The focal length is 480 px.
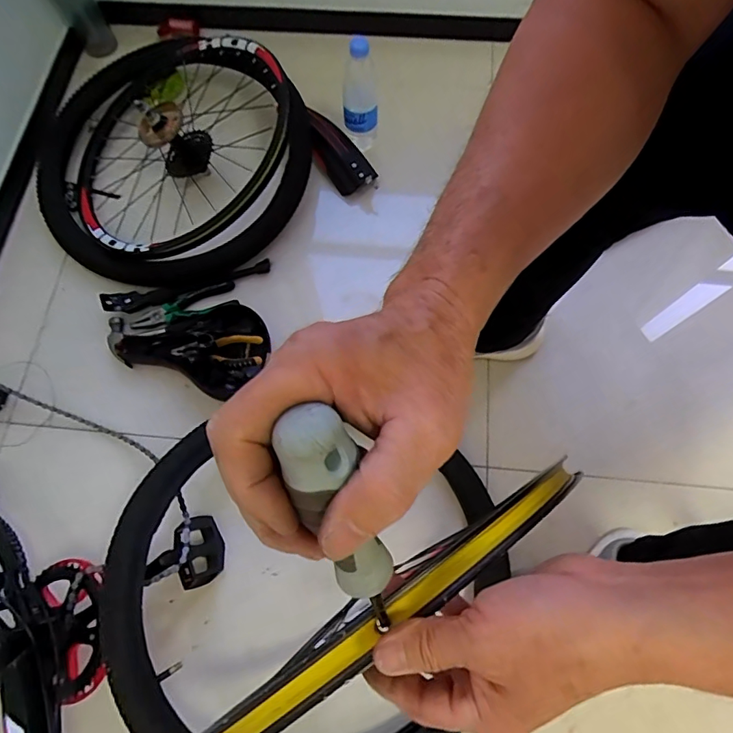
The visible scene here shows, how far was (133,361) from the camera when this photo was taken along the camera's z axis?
787 mm

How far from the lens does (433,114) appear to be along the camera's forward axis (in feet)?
3.149

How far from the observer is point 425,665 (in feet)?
0.825

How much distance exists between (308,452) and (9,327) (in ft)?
2.996

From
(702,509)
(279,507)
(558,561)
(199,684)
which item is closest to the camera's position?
(279,507)

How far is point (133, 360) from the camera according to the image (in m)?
0.783

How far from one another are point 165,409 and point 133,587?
292 millimetres

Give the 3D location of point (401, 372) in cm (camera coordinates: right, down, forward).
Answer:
(1.4, 0.2, 19.2)

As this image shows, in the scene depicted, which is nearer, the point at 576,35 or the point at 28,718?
the point at 576,35

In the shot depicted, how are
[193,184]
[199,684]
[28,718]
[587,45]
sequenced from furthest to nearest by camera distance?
[193,184] → [199,684] → [28,718] → [587,45]

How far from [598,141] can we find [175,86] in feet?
3.122

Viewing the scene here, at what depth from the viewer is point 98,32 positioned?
968mm

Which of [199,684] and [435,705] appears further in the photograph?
[199,684]

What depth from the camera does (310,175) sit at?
0.904 metres

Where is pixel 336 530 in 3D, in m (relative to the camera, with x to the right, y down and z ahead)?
(-0.011, 0.060, 0.175)

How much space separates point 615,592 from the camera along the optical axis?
23.6 centimetres

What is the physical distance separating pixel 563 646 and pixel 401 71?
3.022 ft

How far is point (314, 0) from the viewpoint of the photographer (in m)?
0.900

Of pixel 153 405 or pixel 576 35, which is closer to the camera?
pixel 576 35

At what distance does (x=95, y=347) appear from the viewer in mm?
801

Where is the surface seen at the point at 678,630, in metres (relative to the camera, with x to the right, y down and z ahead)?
(0.141, 0.120, 0.216)

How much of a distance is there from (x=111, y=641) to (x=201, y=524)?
0.173 m

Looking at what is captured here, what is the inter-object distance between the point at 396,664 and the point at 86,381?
0.727 m
